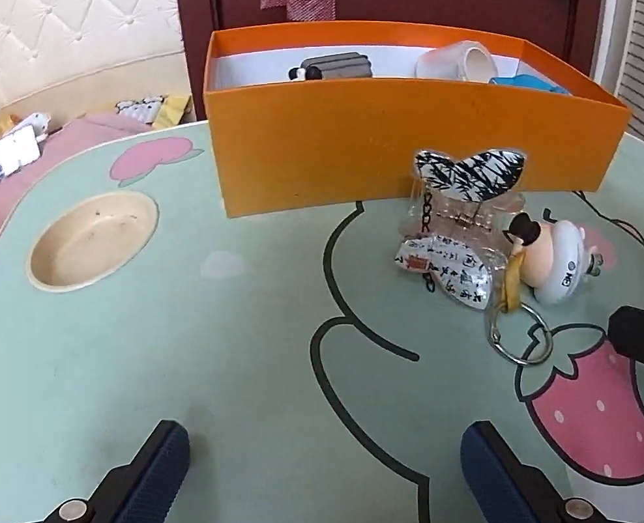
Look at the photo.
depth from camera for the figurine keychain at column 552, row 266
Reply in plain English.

Estimated at 0.137 metres.

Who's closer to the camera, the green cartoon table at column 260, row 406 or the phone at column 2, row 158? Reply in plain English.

That would be the green cartoon table.

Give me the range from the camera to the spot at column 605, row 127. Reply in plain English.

Close to 0.185 metres.

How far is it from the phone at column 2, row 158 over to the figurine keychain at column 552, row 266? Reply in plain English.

It's about 0.806 metres.

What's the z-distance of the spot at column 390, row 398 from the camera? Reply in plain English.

Approximately 0.124 metres.

